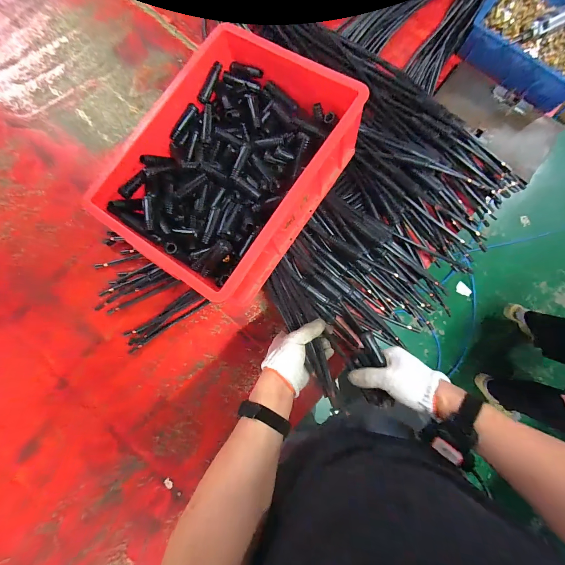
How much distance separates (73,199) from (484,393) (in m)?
1.777

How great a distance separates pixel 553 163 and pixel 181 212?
2.041m

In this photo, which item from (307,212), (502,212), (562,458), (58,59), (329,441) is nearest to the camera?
(562,458)

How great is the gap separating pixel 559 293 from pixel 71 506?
2180 millimetres

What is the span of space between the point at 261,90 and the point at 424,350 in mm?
1334

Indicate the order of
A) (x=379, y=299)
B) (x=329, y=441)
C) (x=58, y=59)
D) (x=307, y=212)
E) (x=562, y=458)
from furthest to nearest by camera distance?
(x=58, y=59) → (x=379, y=299) → (x=307, y=212) → (x=329, y=441) → (x=562, y=458)

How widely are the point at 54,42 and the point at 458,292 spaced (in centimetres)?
176.6

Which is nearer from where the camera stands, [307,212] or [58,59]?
[307,212]

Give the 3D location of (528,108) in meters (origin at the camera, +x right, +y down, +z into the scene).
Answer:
(0.595, -0.421, 0.692)

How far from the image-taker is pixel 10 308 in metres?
0.551

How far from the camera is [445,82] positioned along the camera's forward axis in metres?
0.701

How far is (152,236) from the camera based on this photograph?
0.495 m

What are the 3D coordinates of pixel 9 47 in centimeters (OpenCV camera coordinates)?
(-67.3, -57.7, 70.3)

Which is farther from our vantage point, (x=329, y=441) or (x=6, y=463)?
(x=6, y=463)

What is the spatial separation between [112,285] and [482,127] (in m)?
0.912

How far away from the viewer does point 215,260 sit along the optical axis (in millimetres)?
480

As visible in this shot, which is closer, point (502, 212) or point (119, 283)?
point (119, 283)

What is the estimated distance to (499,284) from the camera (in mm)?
1490

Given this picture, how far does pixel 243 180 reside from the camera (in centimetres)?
52.5

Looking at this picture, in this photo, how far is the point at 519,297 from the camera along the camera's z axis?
1489 mm

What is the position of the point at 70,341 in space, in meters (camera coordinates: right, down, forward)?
(-0.420, 0.116, 0.567)

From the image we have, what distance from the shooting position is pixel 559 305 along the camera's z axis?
154.2 cm

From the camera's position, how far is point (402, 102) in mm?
626
